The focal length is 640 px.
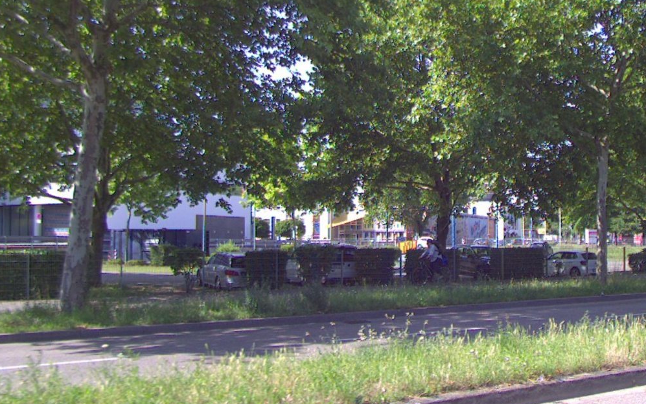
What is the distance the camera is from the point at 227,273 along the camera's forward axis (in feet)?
76.7

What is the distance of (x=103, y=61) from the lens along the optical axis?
1410 centimetres

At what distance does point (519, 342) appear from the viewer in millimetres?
6604

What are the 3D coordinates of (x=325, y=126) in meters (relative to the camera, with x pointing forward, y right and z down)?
(26.77, 0.16, -2.98)

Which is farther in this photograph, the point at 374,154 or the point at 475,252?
the point at 374,154

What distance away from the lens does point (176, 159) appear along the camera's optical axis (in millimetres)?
21739

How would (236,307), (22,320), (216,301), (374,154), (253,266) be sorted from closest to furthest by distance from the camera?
(22,320) < (236,307) < (216,301) < (253,266) < (374,154)

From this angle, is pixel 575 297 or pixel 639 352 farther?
pixel 575 297

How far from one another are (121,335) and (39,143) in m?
9.41

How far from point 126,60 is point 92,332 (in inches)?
209

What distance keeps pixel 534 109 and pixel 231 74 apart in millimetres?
8894

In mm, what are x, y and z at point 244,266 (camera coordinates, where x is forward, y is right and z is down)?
(23000, -2704, 2221)

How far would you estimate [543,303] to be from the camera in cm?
1488

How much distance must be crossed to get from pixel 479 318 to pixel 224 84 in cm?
985

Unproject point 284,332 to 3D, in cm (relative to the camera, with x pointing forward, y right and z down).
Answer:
(1043, -60, 204)

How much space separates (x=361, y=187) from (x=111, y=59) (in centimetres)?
1681

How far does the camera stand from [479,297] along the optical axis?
1510cm

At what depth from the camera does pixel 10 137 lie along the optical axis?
2126 cm

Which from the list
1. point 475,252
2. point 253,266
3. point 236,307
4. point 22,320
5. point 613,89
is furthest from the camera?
point 475,252

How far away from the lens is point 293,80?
16.0 meters

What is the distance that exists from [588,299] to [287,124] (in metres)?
13.1

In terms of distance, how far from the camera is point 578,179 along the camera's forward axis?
31548 millimetres

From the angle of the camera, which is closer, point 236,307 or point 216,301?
point 236,307
